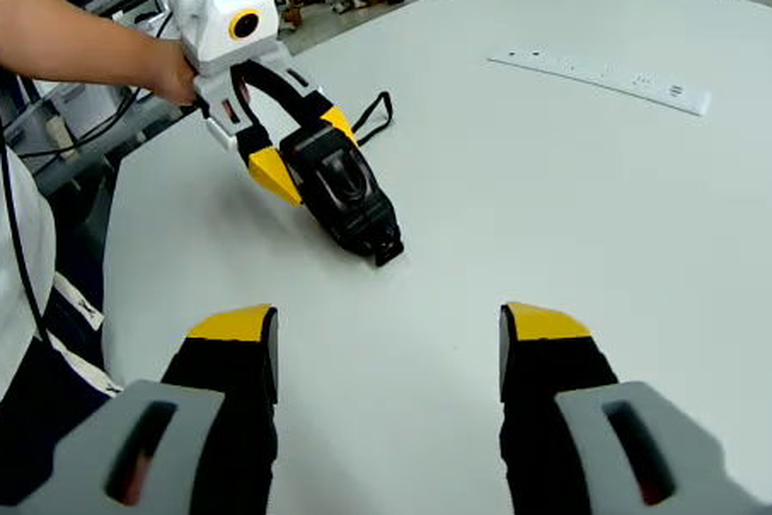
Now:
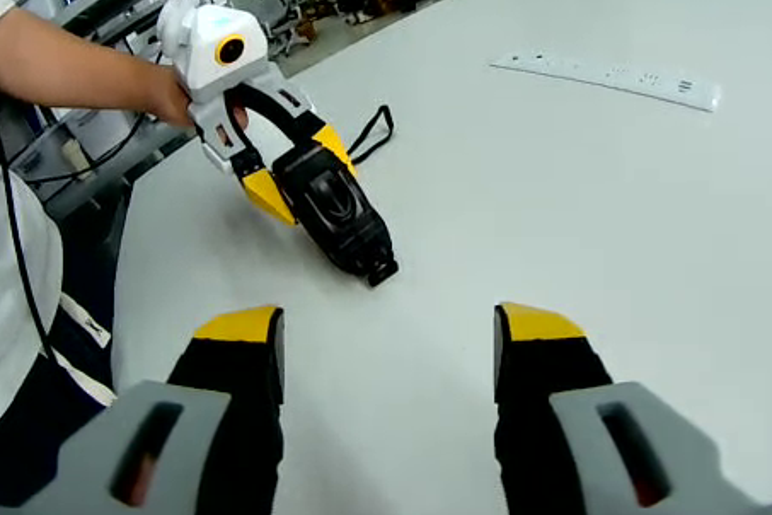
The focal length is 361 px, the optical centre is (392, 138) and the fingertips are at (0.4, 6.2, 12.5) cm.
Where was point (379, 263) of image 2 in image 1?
[386, 243]
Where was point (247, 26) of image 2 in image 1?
[263, 1]
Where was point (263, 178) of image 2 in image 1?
[270, 155]
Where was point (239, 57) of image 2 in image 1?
[252, 32]
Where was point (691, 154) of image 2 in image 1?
[682, 154]
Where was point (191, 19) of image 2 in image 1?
out of view
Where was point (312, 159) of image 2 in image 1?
[324, 138]
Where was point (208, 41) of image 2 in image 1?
[224, 13]
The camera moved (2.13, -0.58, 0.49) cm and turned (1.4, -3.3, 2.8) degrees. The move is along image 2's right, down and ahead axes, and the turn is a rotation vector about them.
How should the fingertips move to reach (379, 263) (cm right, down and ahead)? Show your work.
Same point in image 1: (386, 243)
Lens distortion: small
Corrected for the turn = (386, 243) rotated by (-1.4, 3.3, -2.8) degrees = (412, 252)
Disparity in x = 412 − 379 = 33 px
Pixels from centre = 412 − 392 = 20 px
Depth = (focal length × move right − pixels from centre × move ahead) / disparity = (361 × 2.13 − 20 × 0.49) / 33 = (768.93 − 9.8) / 33 = 759.13 / 33 = 23.0 cm
Right of the camera ≈ -0.8 cm
Down from the camera ≈ 8.3 cm
From the fingertips = (right, down, depth) − fingertips = (-0.8, 8.3, 23.0) − (0.4, 6.2, 12.5) = (-1.2, 2.1, 10.5) cm
Between the fingers? no
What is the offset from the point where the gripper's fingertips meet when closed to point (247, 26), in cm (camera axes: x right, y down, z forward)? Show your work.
Same point in image 1: (263, 1)
Lens distortion: significant, but it mostly cancels in the depth
Corrected for the turn = (263, 1) rotated by (-1.4, 3.3, -2.8) degrees = (281, 19)
Disparity in x = 281 − 247 = 34 px
Pixels from centre = 281 − 392 = -111 px
Depth = (focal length × move right − pixels from centre × move ahead) / disparity = (361 × 2.13 − (-111) × 0.49) / 34 = (768.93 − (-54.39)) / 34 = 823.32 / 34 = 24.2 cm
Right of the camera ≈ -10.6 cm
Down from the camera ≈ -8.2 cm
From the fingertips = (right, down, depth) − fingertips = (-10.6, -8.2, 24.2) − (0.4, 6.2, 12.5) = (-11.0, -14.4, 11.7) cm
Between the fingers? no
